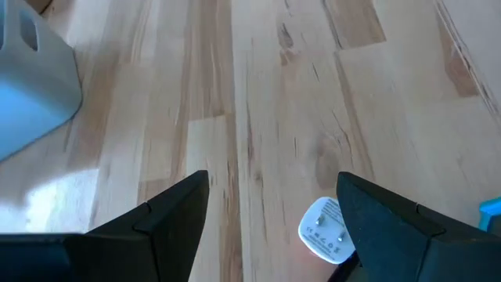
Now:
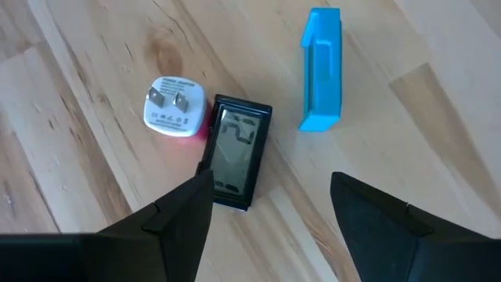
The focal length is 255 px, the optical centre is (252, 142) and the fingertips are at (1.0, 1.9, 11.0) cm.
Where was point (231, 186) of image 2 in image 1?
out of view
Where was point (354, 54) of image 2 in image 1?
out of view
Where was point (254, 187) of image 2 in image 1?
out of view
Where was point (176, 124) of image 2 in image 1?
[327, 248]
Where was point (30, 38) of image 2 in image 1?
[224, 107]
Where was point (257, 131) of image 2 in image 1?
out of view
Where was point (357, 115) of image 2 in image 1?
out of view
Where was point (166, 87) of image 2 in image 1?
[329, 208]
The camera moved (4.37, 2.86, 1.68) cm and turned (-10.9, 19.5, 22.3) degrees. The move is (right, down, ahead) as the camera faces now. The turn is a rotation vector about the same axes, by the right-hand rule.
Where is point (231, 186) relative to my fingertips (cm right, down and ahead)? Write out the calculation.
Same point in image 1: out of view, so can't triangulate
Depth by eye ≈ 14.6 cm
Right of the camera = (x - centre x) * depth / focal length = (231 - 252) * 14.6 / 255 = -1.2 cm
Down from the camera = (y - centre y) * depth / focal length = (186 - 142) * 14.6 / 255 = 2.5 cm
Offset = (right, down, depth) - fingertips = (-1.2, 2.5, 14.6) - (1.0, 1.9, 11.0) = (-2.2, 0.6, 3.6) cm
If I closed now, would that point be between the fingertips? no
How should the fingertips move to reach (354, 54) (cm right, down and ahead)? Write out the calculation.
Same point in image 1: out of view, so can't triangulate
Depth by eye ≈ 17.0 cm
Right of the camera ≈ 6.9 cm
Down from the camera ≈ -6.0 cm
Offset = (right, down, depth) - fingertips = (6.9, -6.0, 17.0) - (1.0, 1.9, 11.0) = (5.9, -7.9, 6.0) cm
If I closed now, would that point be between the fingertips? no
